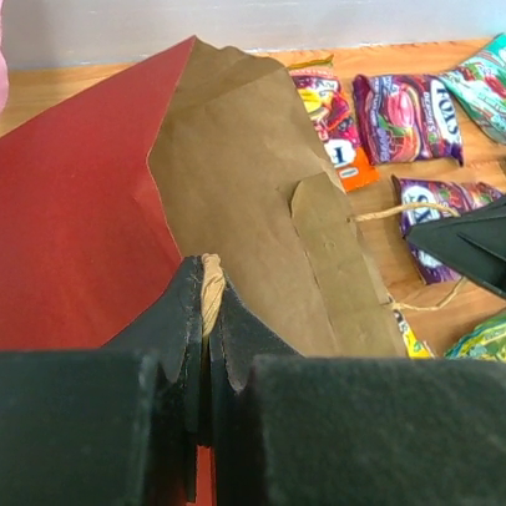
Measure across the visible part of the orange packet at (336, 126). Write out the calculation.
True span ≈ 16.5 cm
Edge pixels: (309, 62), (361, 186)
Span in the image = √((361 - 309)² + (186 - 62)²) = 134 px
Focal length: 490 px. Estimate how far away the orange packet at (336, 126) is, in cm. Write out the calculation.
Depth = focal length · true span / span in the image = 490 · 16.5 / 134 = 60.3 cm
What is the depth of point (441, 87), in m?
0.640
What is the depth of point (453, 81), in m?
0.658
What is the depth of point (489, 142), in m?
0.662
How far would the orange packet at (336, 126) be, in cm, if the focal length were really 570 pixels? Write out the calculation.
Depth = focal length · true span / span in the image = 570 · 16.5 / 134 = 70.2 cm
